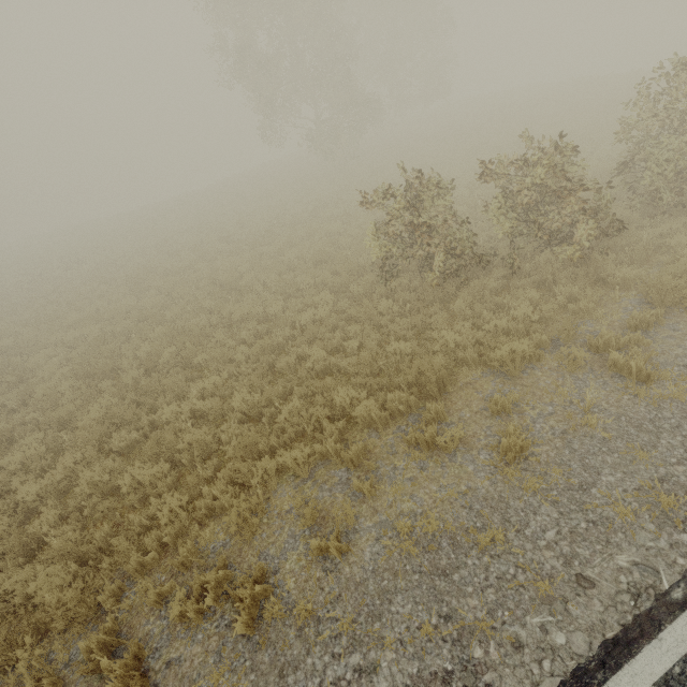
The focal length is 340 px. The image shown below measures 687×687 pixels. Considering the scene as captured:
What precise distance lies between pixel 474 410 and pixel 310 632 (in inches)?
147

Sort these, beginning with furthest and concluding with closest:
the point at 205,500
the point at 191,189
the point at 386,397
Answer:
1. the point at 191,189
2. the point at 386,397
3. the point at 205,500

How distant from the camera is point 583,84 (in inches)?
1078

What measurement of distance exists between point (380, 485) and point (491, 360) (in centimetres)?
303

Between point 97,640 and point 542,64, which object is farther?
point 542,64

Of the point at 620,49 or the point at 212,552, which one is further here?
the point at 620,49

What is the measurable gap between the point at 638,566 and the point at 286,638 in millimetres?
3785

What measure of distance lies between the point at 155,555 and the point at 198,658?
1.58 meters

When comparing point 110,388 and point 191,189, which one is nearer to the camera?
point 110,388

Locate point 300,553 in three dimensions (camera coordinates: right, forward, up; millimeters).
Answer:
(-569, 4492, -2744)

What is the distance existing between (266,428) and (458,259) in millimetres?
5826

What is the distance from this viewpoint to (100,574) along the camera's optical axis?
202 inches

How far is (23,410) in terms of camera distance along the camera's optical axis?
29.9 ft

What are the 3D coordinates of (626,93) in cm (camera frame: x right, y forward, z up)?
(1703, 2069, 1503)

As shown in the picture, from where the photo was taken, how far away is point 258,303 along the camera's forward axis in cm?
1048

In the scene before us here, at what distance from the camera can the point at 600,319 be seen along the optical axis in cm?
654

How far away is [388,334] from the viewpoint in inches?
319

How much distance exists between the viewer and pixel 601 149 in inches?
560

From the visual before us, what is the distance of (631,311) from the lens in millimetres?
6465

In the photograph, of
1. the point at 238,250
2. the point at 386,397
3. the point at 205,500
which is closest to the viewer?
the point at 205,500

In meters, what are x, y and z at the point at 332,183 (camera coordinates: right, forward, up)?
(-0.71, 21.66, 10.12)

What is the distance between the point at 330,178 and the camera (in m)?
24.8
